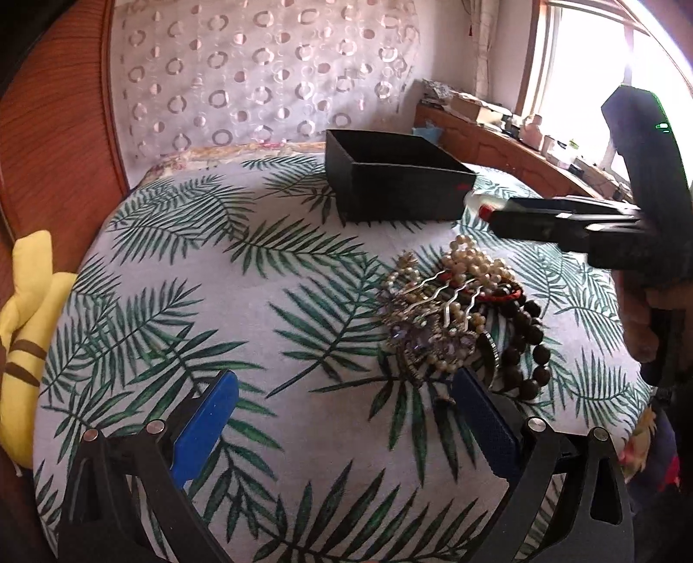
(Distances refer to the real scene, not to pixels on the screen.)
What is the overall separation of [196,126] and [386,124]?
1516 millimetres

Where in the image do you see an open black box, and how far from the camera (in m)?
[390,182], 0.208 m

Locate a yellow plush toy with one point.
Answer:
(26, 329)

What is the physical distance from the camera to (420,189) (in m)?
0.22

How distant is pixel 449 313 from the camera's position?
14.7cm

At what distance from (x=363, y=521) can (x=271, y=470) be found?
0.05m

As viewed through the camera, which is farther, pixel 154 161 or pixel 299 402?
pixel 154 161

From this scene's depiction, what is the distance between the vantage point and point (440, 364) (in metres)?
0.14

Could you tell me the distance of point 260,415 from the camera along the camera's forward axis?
4.61 inches

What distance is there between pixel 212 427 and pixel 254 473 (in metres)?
0.04

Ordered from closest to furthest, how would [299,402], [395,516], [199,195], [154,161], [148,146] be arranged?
[395,516], [299,402], [199,195], [148,146], [154,161]

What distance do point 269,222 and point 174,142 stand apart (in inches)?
80.90

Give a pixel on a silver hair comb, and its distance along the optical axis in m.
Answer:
(442,303), 0.151 m

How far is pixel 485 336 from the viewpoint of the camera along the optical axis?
14.6cm

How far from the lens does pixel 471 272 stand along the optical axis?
0.18 meters

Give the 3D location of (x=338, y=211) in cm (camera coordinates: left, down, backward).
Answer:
(0.7, -8.0, -24.4)

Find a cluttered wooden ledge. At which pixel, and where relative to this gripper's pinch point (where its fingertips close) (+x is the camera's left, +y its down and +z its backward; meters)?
[498, 130], offset (-1.010, -1.124, -1.169)

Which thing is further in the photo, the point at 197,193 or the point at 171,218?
the point at 197,193

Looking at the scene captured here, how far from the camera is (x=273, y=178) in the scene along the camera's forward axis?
0.29 metres

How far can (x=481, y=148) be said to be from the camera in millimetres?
1360

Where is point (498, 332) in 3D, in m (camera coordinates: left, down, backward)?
(-0.107, 0.026, -0.164)
